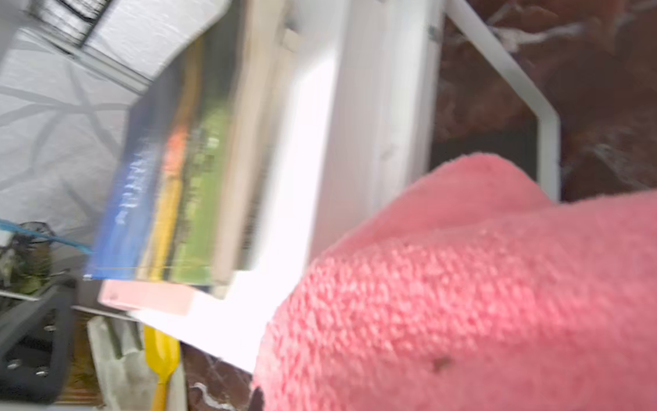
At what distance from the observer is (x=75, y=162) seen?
2.417 ft

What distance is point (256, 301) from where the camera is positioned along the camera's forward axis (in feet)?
0.54

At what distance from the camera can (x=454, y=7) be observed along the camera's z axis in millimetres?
215

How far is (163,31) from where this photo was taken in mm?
660

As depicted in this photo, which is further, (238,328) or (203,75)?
(203,75)

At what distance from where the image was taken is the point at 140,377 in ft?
1.97

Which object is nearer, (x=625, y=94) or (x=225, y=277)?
(x=225, y=277)

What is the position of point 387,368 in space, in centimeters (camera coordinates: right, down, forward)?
(1.0, 2.7, 7.3)

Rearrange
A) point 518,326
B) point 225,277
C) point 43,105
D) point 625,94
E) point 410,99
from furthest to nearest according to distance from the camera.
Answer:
1. point 43,105
2. point 625,94
3. point 410,99
4. point 225,277
5. point 518,326

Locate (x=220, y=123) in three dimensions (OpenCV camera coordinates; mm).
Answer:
(-54, -38, 185)

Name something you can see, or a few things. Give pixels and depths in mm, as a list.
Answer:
- cloth (525,340): 69 mm

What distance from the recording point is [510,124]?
0.34m

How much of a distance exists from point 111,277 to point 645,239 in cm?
26.9

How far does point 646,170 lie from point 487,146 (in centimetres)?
10.7

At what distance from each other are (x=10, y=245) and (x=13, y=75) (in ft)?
1.08

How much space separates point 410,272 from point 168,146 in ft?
0.65

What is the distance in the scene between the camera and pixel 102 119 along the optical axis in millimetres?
773

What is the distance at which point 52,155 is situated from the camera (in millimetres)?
709
